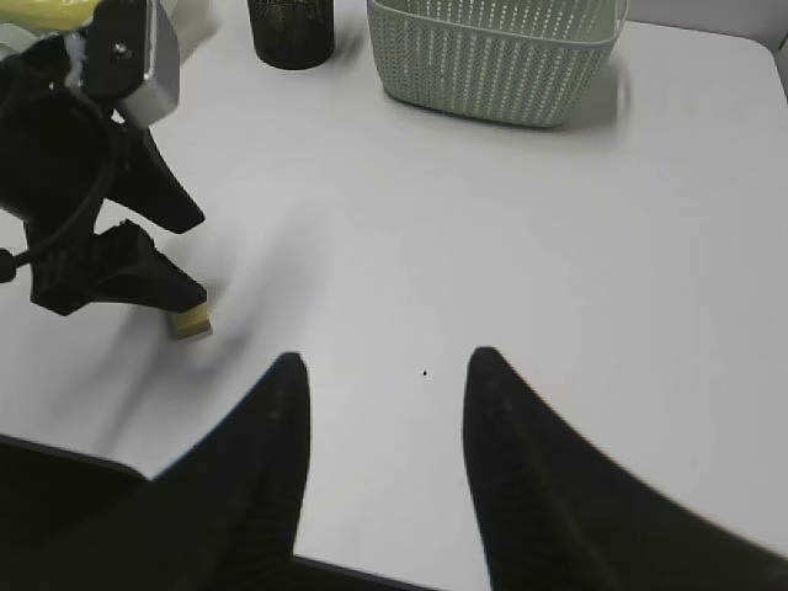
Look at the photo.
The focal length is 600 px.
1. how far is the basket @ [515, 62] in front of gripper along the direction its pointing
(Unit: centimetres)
Around 37.6 cm to go.
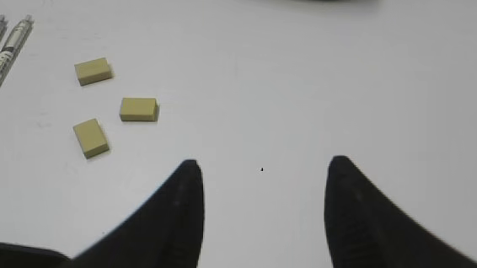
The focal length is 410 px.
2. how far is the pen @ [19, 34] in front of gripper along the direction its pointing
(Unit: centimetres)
Around 33.6 cm to go.
